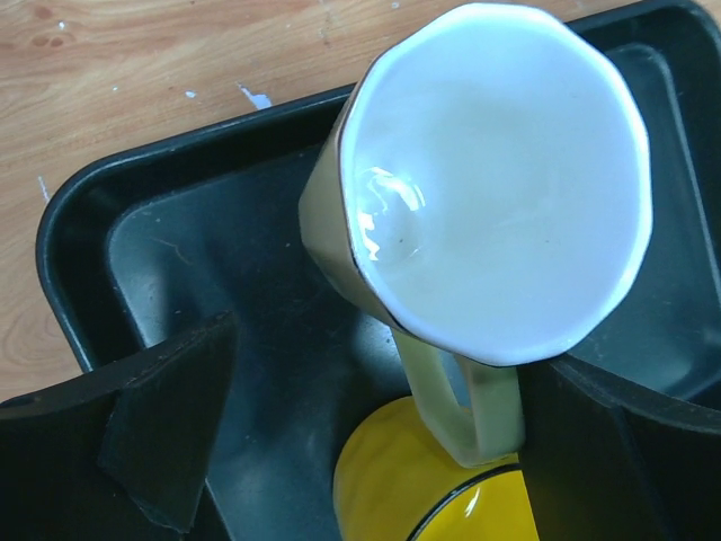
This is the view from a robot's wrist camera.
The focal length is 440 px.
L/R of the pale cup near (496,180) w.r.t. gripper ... Right
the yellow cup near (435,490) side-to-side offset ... Right: 2 cm
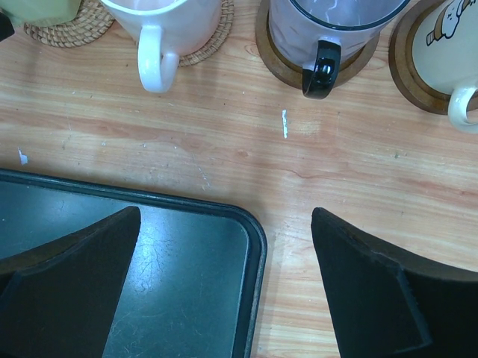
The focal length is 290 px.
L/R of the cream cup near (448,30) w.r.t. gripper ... Right
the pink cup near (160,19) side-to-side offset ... Left: 4 cm
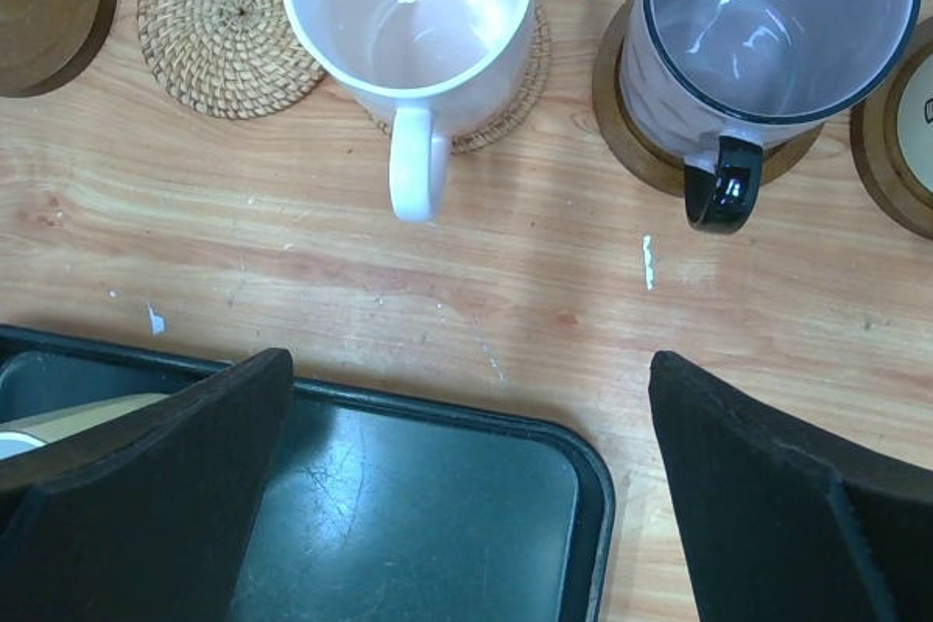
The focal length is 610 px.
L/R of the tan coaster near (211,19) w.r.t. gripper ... Left
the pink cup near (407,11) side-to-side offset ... Left: 4 cm
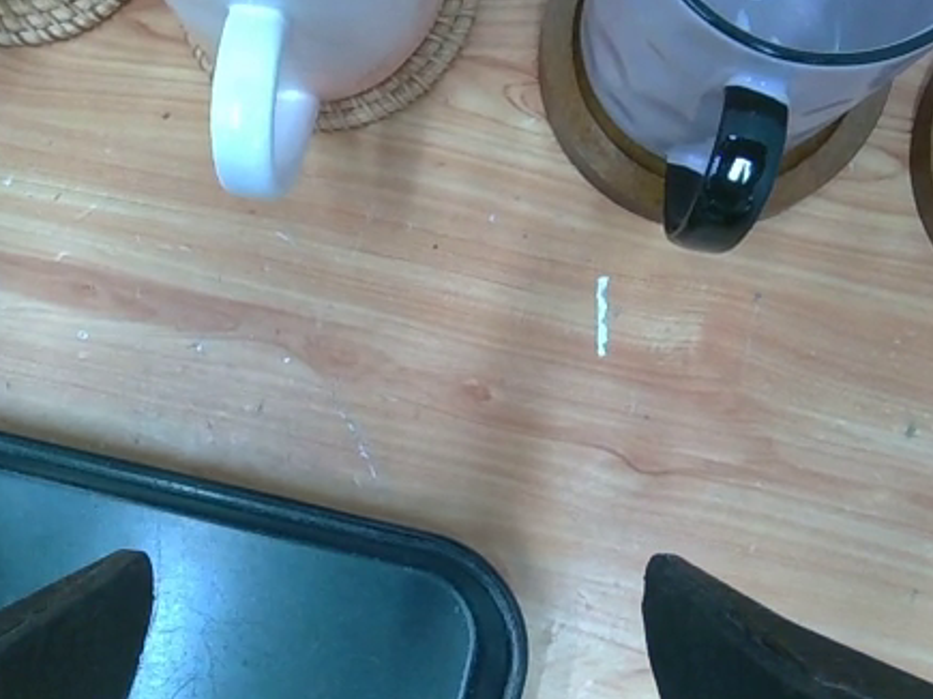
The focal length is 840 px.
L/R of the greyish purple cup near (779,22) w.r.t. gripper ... Right
